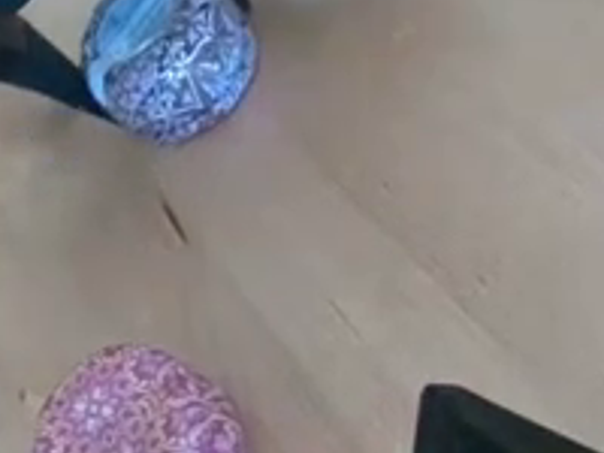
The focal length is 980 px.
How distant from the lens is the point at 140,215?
369mm

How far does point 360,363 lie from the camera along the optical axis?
30.1cm

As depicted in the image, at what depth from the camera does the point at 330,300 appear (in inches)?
12.43

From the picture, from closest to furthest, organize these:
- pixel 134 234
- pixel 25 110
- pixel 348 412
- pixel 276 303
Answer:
pixel 348 412 < pixel 276 303 < pixel 134 234 < pixel 25 110

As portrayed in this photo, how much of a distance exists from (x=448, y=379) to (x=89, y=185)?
173 mm

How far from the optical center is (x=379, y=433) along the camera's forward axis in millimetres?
289

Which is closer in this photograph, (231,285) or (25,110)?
(231,285)

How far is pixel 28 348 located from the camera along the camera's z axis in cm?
36.7

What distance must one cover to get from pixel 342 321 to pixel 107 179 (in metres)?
0.126

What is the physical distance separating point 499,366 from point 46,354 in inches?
6.66

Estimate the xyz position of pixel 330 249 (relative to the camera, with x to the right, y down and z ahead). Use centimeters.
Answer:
(0.8, 0.7, 32.4)

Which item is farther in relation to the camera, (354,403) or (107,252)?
(107,252)

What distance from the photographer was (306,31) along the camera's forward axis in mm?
369

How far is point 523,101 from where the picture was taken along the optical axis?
0.315m

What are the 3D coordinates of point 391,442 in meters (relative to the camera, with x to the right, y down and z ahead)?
(0.024, 0.062, 0.287)

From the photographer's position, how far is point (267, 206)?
343 mm

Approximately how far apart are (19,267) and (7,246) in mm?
14

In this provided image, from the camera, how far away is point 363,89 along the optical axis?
0.345 m

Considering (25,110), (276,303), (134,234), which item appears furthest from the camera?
(25,110)

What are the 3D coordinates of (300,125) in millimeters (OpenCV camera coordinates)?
(-2, -35, 352)

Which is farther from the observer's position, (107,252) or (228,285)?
(107,252)

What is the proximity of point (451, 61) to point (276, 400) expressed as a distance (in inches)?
4.84

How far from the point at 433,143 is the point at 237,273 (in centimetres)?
7.7
